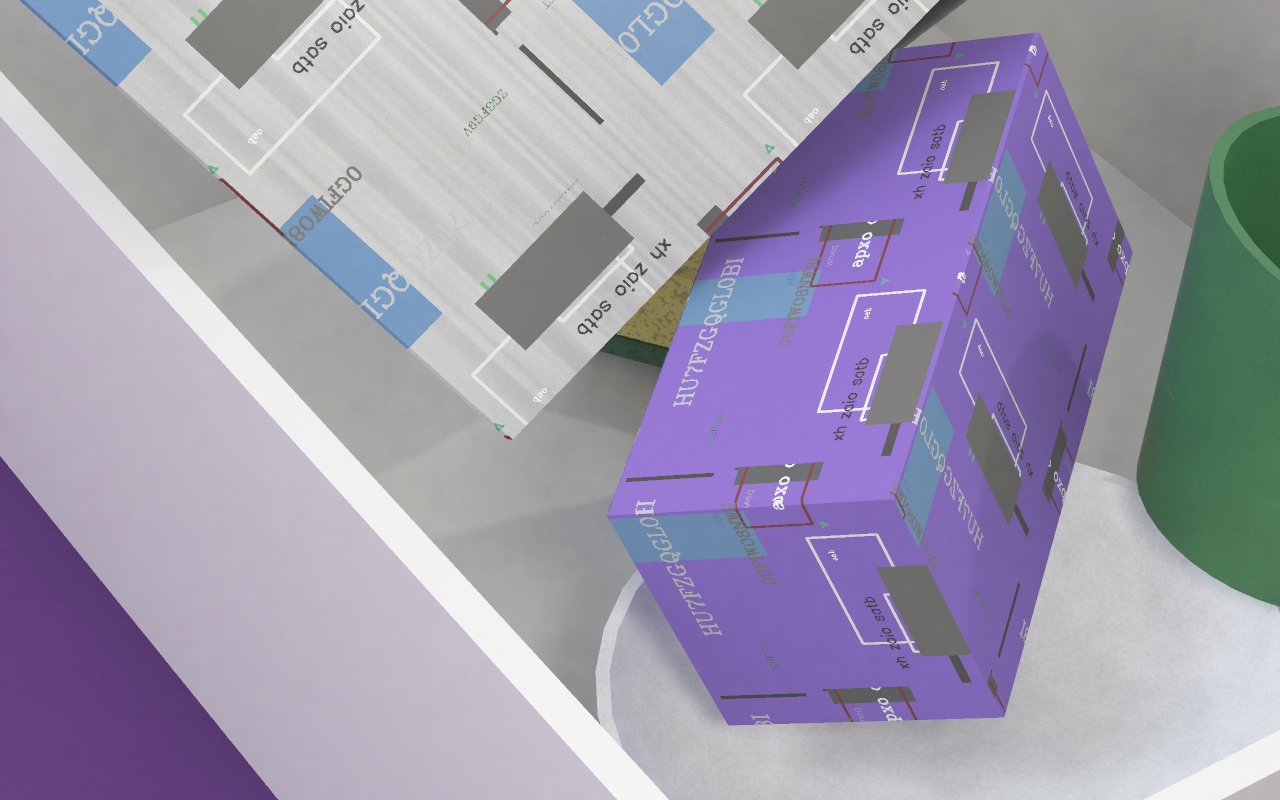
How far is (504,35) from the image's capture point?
2.601 ft

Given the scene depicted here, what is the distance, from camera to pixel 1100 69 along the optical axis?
1.004m

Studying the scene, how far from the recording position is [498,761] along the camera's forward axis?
28.44 inches

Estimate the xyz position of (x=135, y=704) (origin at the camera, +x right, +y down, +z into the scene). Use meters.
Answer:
(-0.113, 0.068, 0.870)

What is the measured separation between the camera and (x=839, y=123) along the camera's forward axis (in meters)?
0.840

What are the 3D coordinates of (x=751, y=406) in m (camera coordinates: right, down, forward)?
(0.023, 0.001, 0.786)

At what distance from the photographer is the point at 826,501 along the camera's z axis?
75.8 centimetres

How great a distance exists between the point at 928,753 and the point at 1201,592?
0.228ft

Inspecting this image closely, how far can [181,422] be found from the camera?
80.9 cm

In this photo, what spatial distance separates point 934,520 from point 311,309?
0.830 feet

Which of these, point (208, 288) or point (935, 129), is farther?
point (208, 288)

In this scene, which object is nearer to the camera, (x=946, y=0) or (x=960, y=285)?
(x=960, y=285)

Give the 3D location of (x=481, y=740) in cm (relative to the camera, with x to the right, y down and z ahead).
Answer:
(-3.0, 6.4, 72.6)

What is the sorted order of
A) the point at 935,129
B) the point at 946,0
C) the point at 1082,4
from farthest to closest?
1. the point at 1082,4
2. the point at 946,0
3. the point at 935,129

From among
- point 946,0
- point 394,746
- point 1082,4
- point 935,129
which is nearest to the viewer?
point 394,746

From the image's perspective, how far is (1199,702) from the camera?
0.841 metres

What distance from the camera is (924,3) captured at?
2.636 feet

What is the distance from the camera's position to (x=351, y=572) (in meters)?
0.753

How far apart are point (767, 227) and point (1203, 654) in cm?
13.5

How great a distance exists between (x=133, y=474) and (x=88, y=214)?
68 mm

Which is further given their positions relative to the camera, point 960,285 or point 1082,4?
point 1082,4

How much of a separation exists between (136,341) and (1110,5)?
0.298 metres

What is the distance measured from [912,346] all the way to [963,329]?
0.047 ft
